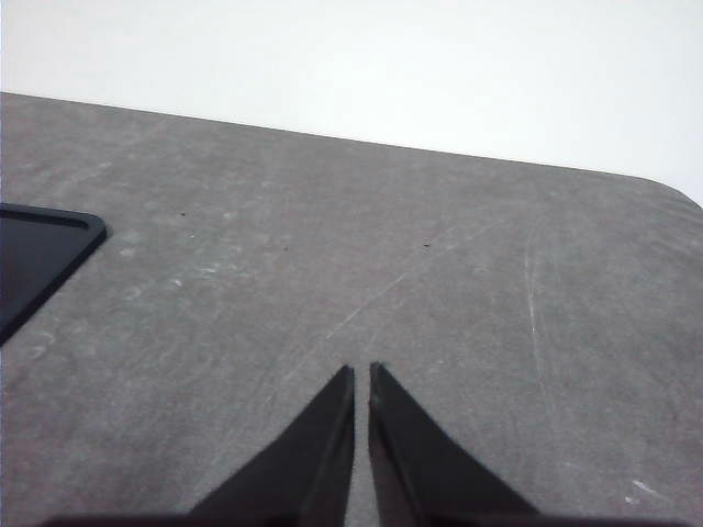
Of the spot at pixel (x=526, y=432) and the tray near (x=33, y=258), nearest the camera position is the spot at pixel (x=526, y=432).
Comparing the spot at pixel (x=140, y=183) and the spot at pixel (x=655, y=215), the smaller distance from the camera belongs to the spot at pixel (x=140, y=183).
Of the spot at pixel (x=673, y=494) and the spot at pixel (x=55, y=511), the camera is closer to the spot at pixel (x=55, y=511).
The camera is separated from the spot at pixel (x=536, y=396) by 311 mm.
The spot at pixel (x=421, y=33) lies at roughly 626 mm from the camera.
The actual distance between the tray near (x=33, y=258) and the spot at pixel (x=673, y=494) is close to 430 mm.
